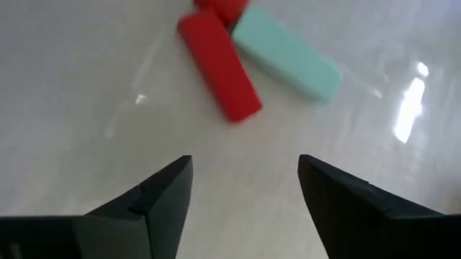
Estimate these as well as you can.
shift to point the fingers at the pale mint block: 2 cm right, 5 cm up.
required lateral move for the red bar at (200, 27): Left.
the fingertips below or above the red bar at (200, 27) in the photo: Below.
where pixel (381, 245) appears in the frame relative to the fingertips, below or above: Below.
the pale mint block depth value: 16 cm.
